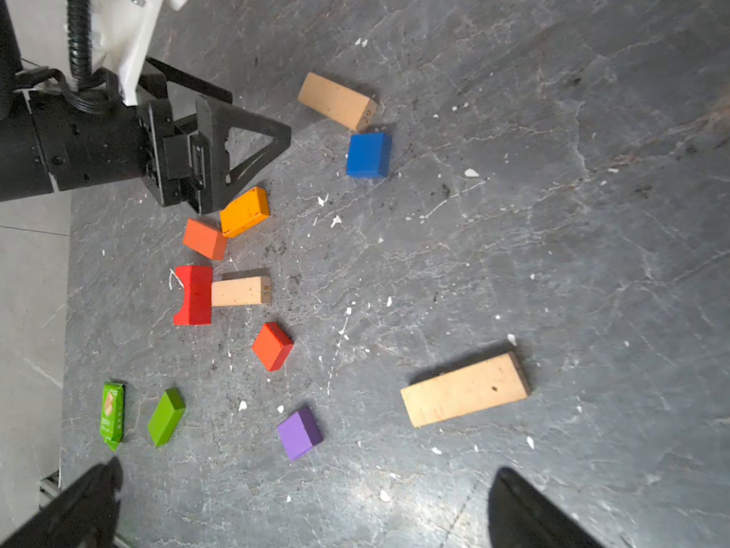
Depth to the point at (606, 381), please. Measure in cm. Leave out the unit. Answer: 23.1
Is the point at (588, 491) more distant from the camera than 10 cm? (yes/no) Answer: Yes.
Checking: how far is the point at (175, 214) from my camera right now in cm? Leave out the unit. Answer: 44.8
quick check: the point at (63, 423) or the point at (185, 248) closer to cam? Answer: point at (185, 248)
Could you estimate how far the point at (569, 264) is from the camera in cm? Leave out the unit. Answer: 24.2
